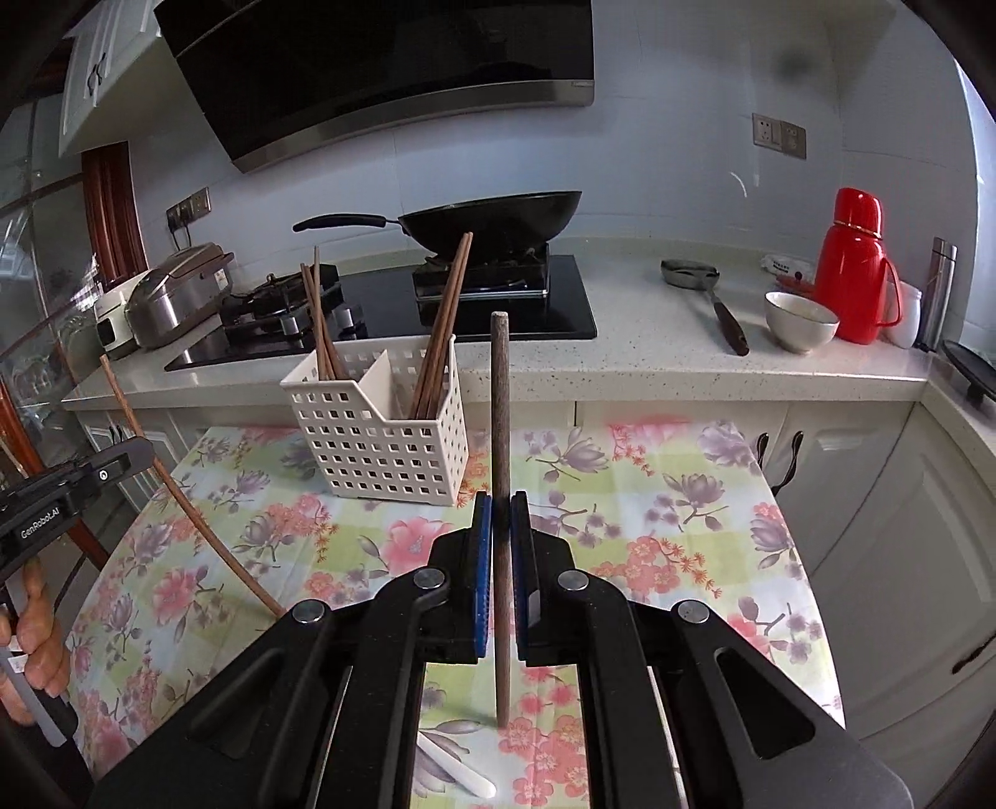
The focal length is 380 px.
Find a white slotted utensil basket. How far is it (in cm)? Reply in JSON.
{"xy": [368, 453], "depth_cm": 33.7}
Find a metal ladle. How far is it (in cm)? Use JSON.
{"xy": [696, 276], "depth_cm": 57.2}
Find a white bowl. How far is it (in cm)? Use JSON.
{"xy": [800, 324], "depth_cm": 34.1}
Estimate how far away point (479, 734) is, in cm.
18.8
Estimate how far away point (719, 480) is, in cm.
35.9
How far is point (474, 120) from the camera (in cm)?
70.3
